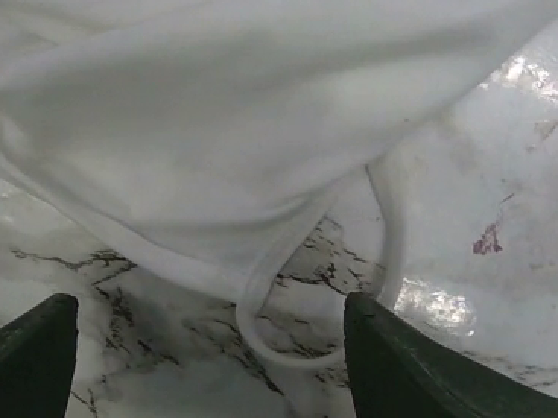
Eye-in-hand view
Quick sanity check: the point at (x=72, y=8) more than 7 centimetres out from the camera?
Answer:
yes
